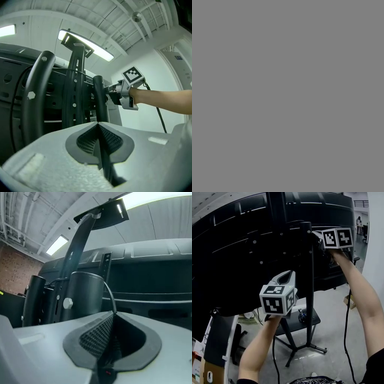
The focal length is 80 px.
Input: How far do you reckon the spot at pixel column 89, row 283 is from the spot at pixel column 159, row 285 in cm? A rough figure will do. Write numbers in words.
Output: eighteen centimetres
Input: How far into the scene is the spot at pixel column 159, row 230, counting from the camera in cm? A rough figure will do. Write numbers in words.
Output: ninety-six centimetres
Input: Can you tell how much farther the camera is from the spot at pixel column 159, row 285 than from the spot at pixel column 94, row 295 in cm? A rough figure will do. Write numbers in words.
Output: five centimetres
